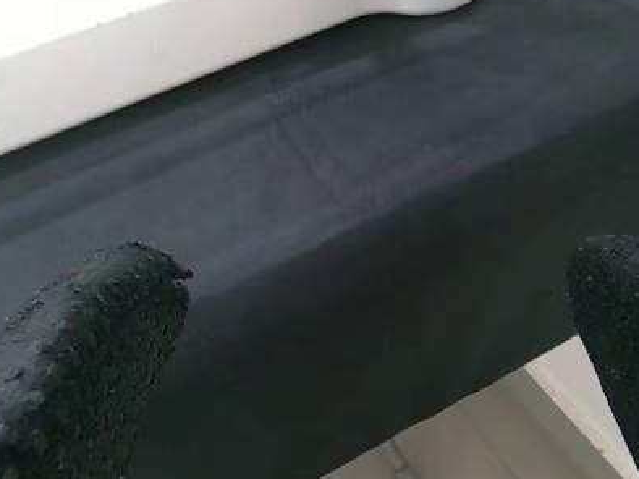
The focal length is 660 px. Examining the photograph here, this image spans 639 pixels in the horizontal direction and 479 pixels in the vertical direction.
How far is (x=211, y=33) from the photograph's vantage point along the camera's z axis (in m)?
0.230

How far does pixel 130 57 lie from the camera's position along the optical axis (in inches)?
8.75

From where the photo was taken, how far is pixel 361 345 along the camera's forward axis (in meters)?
0.200

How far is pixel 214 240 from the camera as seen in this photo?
18.7 cm

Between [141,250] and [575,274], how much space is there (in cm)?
6.4

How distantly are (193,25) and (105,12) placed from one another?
0.095ft

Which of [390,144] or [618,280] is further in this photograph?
[390,144]

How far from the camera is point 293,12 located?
240mm

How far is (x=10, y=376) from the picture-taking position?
2.51 inches

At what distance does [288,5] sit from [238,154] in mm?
66

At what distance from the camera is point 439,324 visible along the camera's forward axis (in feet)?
0.693

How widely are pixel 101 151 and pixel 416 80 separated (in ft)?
0.356

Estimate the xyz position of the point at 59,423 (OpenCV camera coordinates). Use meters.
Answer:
(-0.025, 0.018, 0.066)

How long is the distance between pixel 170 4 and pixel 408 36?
87 millimetres

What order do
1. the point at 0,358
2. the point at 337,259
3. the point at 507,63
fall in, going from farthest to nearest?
the point at 507,63
the point at 337,259
the point at 0,358

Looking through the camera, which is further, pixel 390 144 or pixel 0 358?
pixel 390 144

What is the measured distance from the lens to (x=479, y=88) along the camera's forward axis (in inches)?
8.67

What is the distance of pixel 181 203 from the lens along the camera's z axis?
19.8 centimetres

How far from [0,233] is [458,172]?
0.138 m

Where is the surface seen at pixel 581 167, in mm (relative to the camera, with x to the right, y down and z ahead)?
(82, -22, 205)

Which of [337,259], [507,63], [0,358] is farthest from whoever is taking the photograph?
[507,63]

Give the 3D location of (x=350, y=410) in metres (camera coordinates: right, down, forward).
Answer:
(0.010, 0.054, 0.212)

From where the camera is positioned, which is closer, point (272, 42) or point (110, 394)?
point (110, 394)
